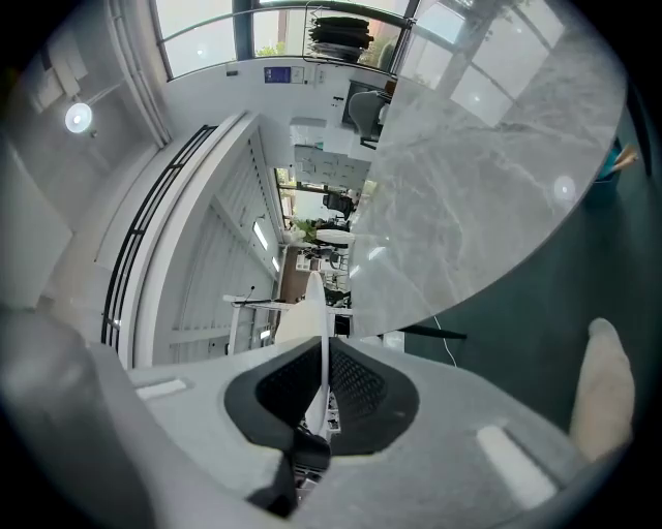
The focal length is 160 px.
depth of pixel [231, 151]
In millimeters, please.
1807

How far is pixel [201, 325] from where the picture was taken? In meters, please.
1.986

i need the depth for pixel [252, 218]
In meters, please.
3.699

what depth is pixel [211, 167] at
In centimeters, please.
157.7

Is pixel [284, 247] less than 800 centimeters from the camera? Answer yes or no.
yes

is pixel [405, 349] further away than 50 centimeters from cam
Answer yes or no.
yes

